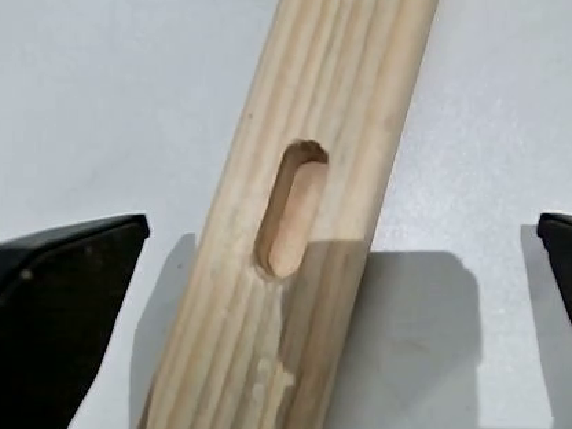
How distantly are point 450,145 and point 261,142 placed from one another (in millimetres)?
53

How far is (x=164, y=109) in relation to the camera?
136 millimetres

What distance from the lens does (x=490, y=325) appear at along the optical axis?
0.334 ft

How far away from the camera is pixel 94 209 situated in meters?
0.136

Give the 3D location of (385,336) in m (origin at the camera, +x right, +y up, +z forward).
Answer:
(0.026, -0.032, 0.108)

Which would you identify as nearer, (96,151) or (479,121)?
(479,121)

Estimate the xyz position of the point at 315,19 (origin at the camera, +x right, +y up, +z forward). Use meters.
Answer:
(0.008, 0.050, 0.104)

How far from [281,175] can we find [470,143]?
54 millimetres

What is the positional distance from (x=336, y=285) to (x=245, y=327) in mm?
22

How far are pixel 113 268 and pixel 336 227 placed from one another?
46 millimetres

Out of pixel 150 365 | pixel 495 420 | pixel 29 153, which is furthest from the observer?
pixel 29 153

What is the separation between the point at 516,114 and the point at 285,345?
86 millimetres

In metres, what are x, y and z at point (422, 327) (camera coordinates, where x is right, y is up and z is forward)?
(0.036, -0.030, 0.106)

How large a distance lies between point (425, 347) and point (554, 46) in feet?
0.301

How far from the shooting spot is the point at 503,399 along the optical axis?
0.323 ft

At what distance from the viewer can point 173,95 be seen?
136 mm

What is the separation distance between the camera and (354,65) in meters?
0.099

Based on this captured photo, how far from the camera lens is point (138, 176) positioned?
5.28 inches

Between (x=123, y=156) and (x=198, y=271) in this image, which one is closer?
(x=198, y=271)

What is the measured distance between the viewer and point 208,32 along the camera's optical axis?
0.137 metres

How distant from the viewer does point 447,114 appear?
0.371 ft

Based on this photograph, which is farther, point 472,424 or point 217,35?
point 217,35

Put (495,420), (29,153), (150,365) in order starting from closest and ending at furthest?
(495,420) < (150,365) < (29,153)
